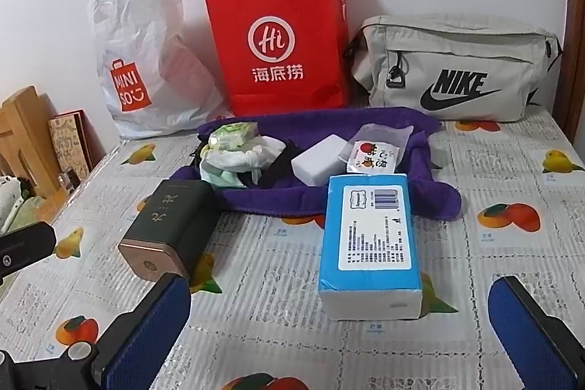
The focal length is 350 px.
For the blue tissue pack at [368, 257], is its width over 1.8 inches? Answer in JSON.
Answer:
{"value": true}
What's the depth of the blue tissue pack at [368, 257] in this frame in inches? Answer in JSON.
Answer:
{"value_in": 12.1}
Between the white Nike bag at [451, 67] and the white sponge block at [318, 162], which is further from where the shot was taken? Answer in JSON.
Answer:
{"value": "white Nike bag"}
